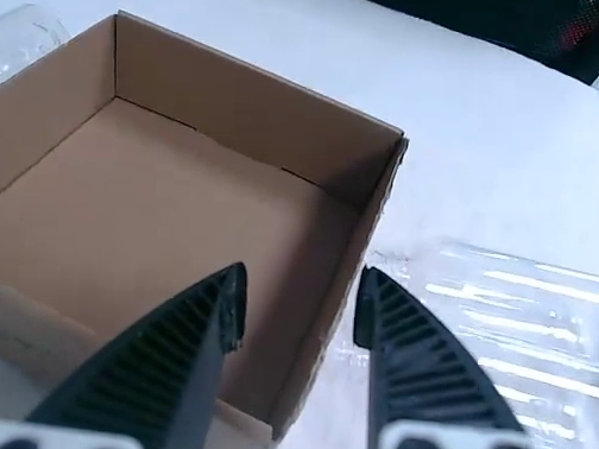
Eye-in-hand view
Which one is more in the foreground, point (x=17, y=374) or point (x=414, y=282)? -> Point (x=17, y=374)
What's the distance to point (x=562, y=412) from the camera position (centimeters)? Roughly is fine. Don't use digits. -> Twenty-four centimetres
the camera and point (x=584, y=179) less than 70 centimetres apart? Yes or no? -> Yes
